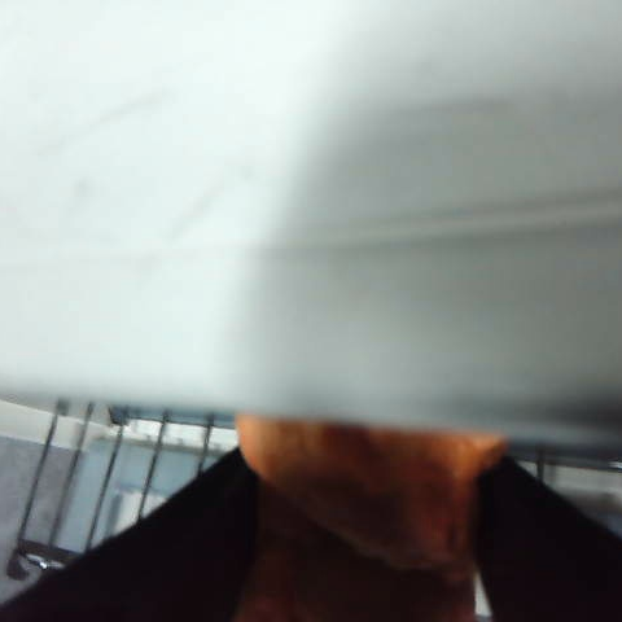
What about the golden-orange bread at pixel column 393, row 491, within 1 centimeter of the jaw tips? no
